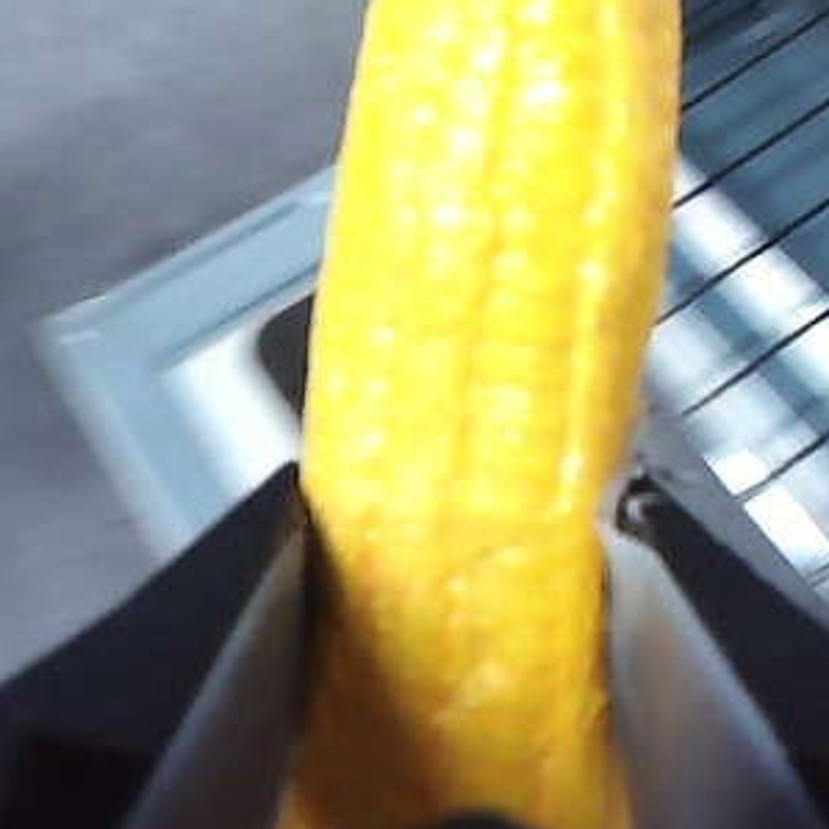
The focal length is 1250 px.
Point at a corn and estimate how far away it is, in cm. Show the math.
Pixel: (497, 231)
Edges: (310, 359), (637, 377)
Size in the image = sqrt((637 - 310)**2 + (377 - 359)**2) = 327 px
Real size ~ 3.1 cm
Distance from the camera = focal length * real size / size in the image = 1250 * 3.1 / 327 = 11.9 cm
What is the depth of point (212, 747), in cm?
9.0
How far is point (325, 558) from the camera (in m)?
0.115
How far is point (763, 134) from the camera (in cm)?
39.8
